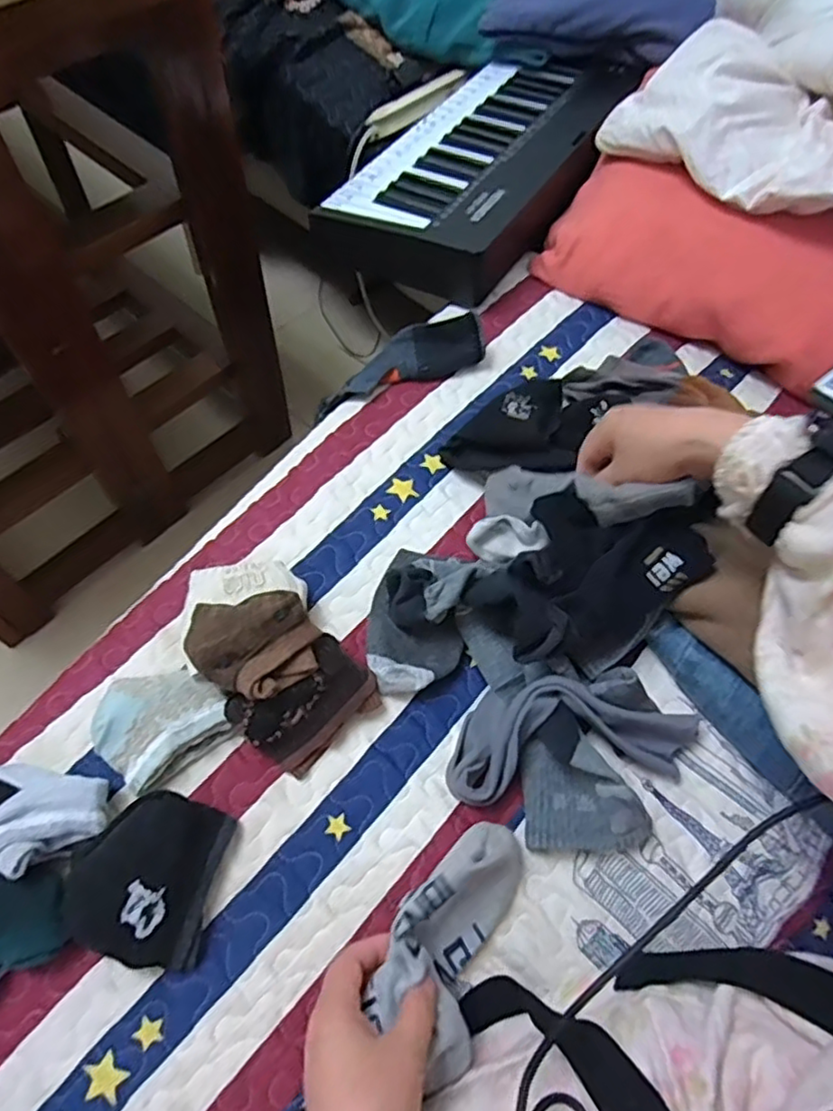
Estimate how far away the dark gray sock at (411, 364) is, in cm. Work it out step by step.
Opposite edges: (321, 407), (485, 353)
Physical size ≈ 16.6 cm
Size in pixels = √((485 − 321)² + (407 − 353)²) = 173 px
Focal length ≈ 650 px
Depth = focal length × physical size ÷ size in pixels = 650 × 16.6 ÷ 173 = 62.4 cm
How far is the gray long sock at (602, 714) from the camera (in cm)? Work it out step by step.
Opposite edges: (451, 756), (697, 720)
Physical size ≈ 17.8 cm
Size in pixels = √((697 − 451)² + (756 − 720)²) = 249 px
Depth = focal length × physical size ÷ size in pixels = 650 × 17.8 ÷ 249 = 46.5 cm
